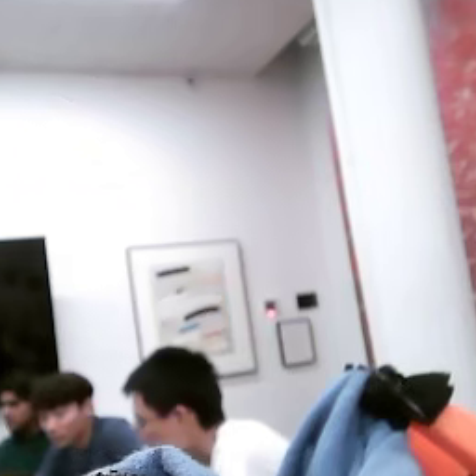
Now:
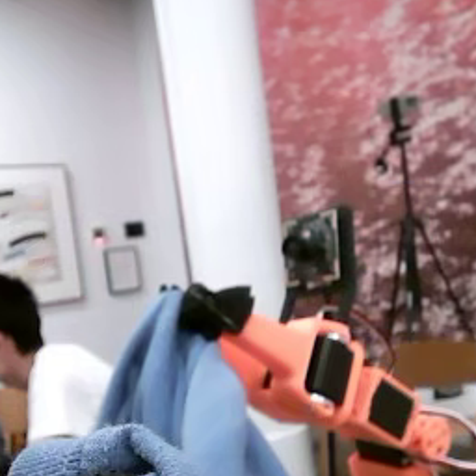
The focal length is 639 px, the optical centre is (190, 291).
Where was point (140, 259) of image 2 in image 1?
[314, 331]
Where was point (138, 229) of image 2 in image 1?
[311, 301]
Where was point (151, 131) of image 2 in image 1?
[322, 203]
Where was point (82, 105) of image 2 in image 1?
[254, 182]
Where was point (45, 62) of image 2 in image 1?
[219, 145]
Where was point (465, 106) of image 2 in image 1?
out of view
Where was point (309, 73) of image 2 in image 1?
out of view
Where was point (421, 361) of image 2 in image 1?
out of view
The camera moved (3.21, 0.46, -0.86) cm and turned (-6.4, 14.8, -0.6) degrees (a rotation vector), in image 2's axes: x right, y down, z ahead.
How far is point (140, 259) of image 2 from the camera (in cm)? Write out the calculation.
In image 1: (314, 331)
Lens distortion: small
Corrected for the turn = (314, 331) rotated by (6.4, -14.8, 0.6) degrees = (147, 259)
Parallax in x = 147 − 140 = 7 px, too small to triangulate
Depth ≈ 338.3 cm
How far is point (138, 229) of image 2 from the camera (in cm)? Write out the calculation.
In image 1: (311, 301)
Lens distortion: small
Corrected for the turn = (311, 301) rotated by (6.4, -14.8, 0.6) degrees = (145, 230)
Parallax in x = 145 − 138 = 7 px, too small to triangulate
Depth ≈ 341.3 cm
